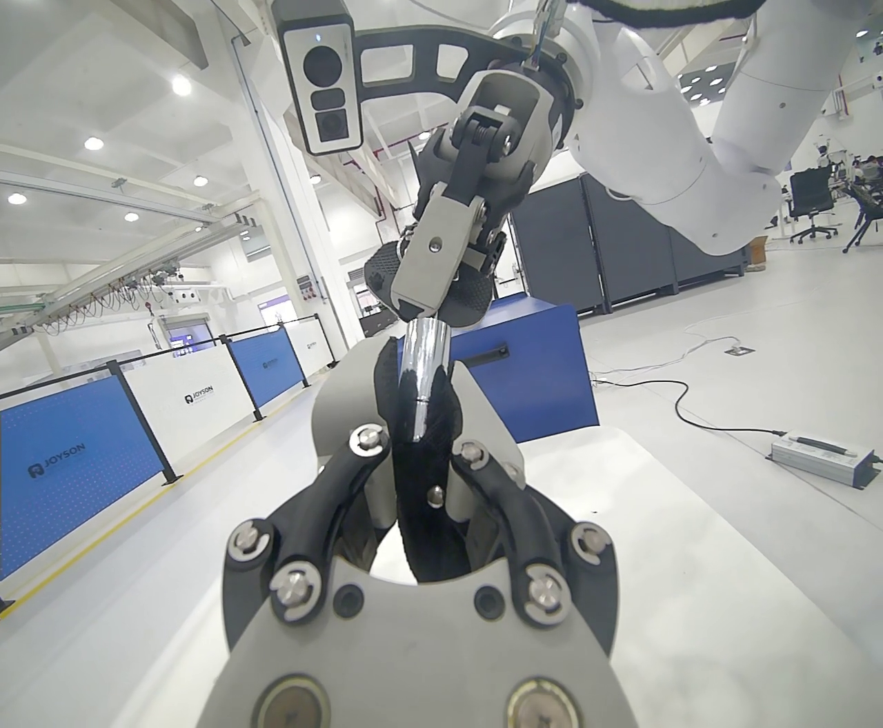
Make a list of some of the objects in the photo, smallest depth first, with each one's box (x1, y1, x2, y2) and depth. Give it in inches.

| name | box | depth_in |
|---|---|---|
| white barrier panel | [126, 345, 252, 463] | 137.1 |
| cardboard box | [749, 236, 768, 265] | 148.4 |
| dark gray cabinet | [512, 174, 747, 312] | 150.6 |
| blue barrier panel | [230, 329, 304, 407] | 195.1 |
| white barrier panel | [285, 319, 333, 376] | 244.9 |

